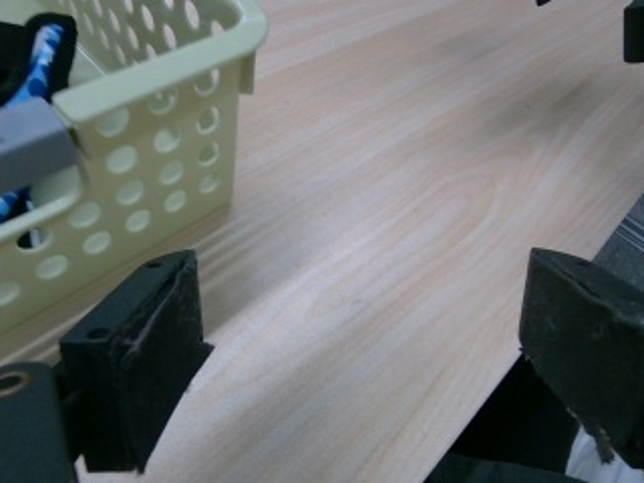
How far away does point (524, 21) sit from the point where this was shot? I need it in cm.
Answer:
34.6 centimetres.
What distance separates point (155, 61) from the camera? I need it in cm.
Answer:
Somewhere near 10.8 centimetres.
From the camera, how far is point (588, 272)? I need it in cm.
Answer:
That's 7.9 centimetres.
Is distance camera to point (59, 323) smaller than 35 centimetres? (yes/no)
Answer:
yes
Depth estimate for point (453, 375), please. I need it in cm.
Answer:
16.2 centimetres from the camera.
